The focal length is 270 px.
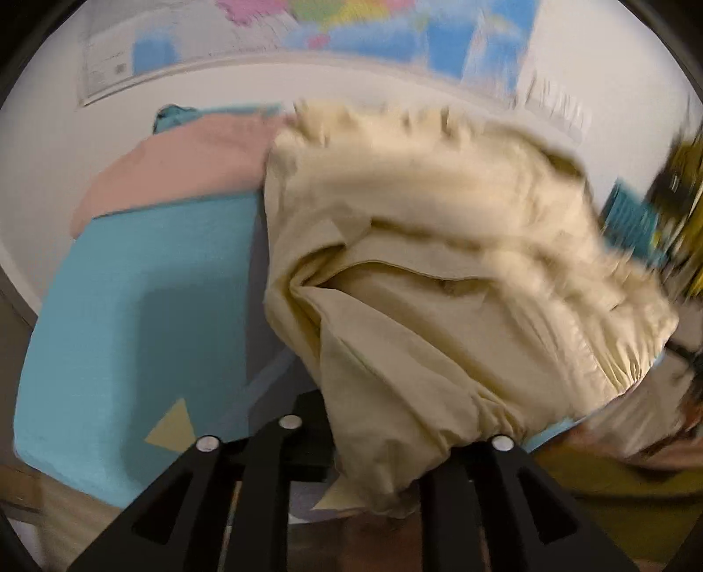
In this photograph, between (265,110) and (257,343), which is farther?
(265,110)

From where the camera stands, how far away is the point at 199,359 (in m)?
0.155

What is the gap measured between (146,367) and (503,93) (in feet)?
2.366

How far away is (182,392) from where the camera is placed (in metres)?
0.139

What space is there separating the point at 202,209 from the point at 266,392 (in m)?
0.193

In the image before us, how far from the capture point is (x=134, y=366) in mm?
139

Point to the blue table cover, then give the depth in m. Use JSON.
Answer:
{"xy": [132, 308], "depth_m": 0.165}

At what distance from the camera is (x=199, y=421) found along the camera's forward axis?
0.131m

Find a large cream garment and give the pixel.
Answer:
(440,247)

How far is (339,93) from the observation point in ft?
1.313

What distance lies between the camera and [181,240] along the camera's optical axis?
20.9 centimetres

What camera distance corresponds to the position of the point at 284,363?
0.547 ft

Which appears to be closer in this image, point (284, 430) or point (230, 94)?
point (284, 430)

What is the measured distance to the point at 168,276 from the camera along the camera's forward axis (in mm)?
187

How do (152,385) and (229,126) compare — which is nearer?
(152,385)

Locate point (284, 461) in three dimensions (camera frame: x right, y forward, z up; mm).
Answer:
(-20, 67, -48)

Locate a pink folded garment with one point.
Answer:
(176, 176)

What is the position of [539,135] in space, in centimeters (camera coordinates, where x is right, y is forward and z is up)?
(46.3, 45.8, 40.0)

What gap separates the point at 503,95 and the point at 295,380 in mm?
653

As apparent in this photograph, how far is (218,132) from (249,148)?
7.9 cm

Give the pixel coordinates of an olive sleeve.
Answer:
(615, 489)
